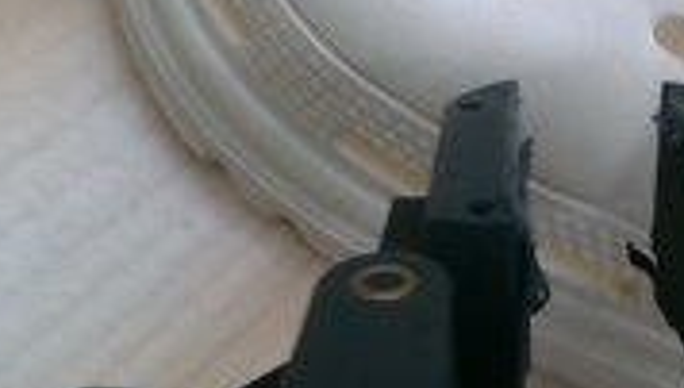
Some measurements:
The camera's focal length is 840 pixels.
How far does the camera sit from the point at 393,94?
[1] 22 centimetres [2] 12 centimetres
2
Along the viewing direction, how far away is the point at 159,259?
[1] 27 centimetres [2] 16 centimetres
2
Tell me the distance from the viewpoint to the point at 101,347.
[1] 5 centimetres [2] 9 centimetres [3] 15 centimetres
3
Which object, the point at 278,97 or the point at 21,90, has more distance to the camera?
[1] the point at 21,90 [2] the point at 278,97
1
